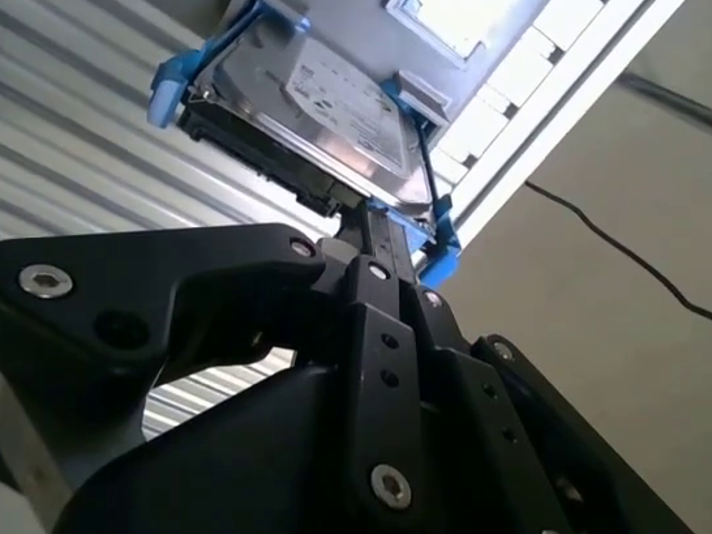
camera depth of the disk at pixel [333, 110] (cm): 20.6
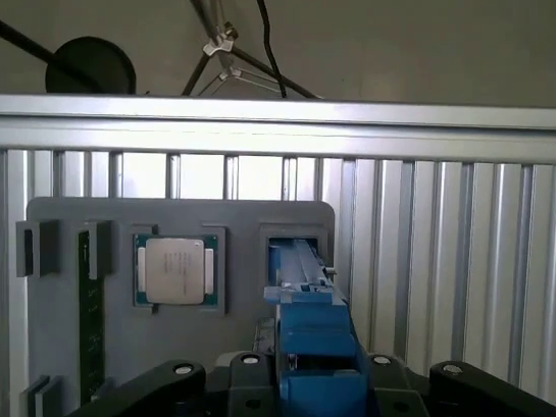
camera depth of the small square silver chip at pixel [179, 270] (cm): 25.4
